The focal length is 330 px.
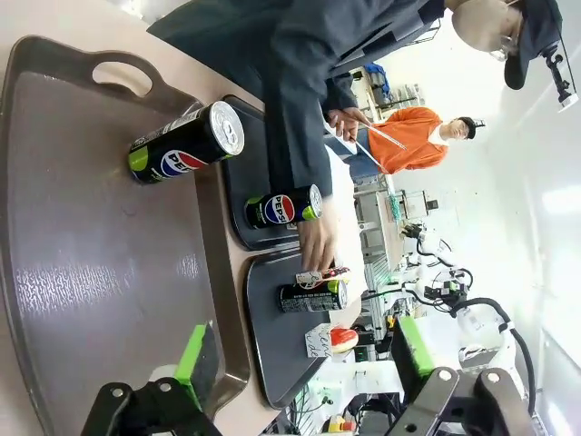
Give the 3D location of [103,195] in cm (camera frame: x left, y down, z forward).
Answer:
(18.2, -3.7, 27.1)

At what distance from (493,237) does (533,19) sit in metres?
3.962

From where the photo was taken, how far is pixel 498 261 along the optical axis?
12.234 feet

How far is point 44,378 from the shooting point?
0.181 meters

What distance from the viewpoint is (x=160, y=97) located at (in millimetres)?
351

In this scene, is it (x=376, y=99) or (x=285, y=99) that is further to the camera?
(x=376, y=99)

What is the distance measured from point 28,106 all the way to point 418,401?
32.4cm

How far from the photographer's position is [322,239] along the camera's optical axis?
0.532 metres

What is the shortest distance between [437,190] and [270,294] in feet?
12.824

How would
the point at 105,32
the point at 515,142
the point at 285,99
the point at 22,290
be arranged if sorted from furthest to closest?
the point at 515,142 > the point at 285,99 > the point at 105,32 > the point at 22,290

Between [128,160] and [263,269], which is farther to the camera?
[263,269]

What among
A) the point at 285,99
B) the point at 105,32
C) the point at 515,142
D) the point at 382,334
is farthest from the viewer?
the point at 515,142

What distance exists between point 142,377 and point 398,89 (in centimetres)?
433.0

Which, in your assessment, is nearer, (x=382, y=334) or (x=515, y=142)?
(x=382, y=334)

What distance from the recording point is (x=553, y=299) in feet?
9.353

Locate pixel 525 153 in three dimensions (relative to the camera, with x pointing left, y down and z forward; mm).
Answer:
(-2633, -944, 3068)

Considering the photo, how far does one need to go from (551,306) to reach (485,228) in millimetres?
1351

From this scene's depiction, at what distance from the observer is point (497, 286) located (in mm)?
3770

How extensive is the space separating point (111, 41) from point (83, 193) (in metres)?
0.186

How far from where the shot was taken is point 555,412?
268.6cm

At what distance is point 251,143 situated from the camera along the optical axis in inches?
22.33

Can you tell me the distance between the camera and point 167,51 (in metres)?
0.377

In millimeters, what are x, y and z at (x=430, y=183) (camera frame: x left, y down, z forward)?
(-1722, -656, 3952)
